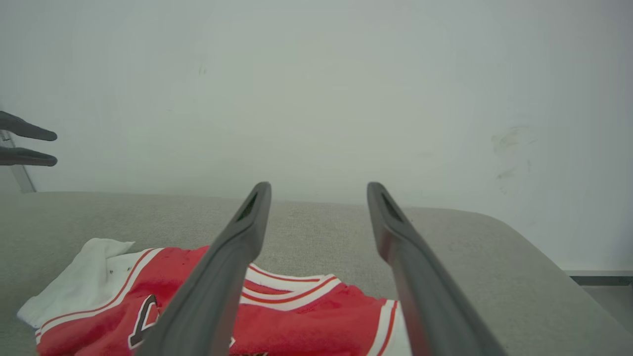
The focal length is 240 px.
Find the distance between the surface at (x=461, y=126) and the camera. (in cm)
55.7
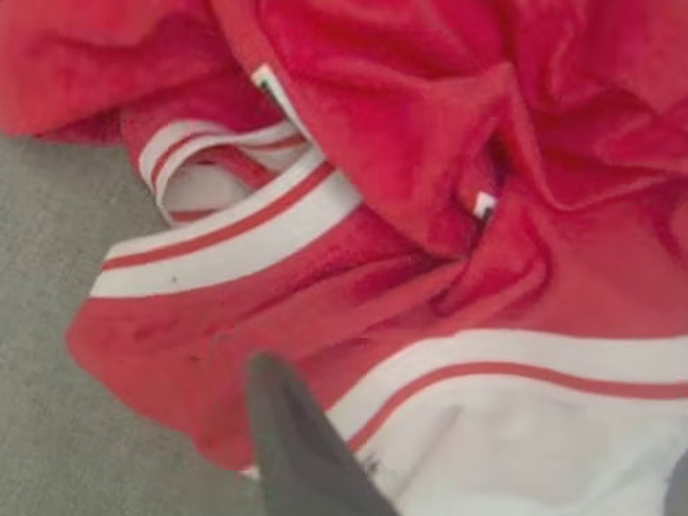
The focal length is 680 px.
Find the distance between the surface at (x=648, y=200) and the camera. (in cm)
17.3
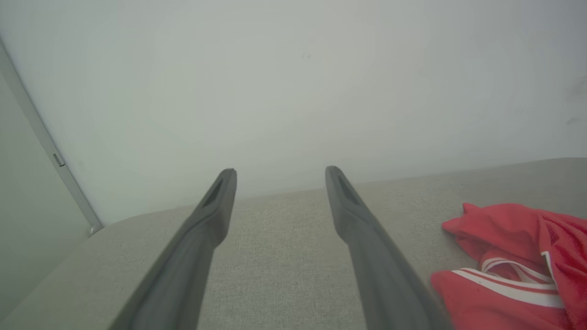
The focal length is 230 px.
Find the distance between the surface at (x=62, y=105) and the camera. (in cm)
51.3
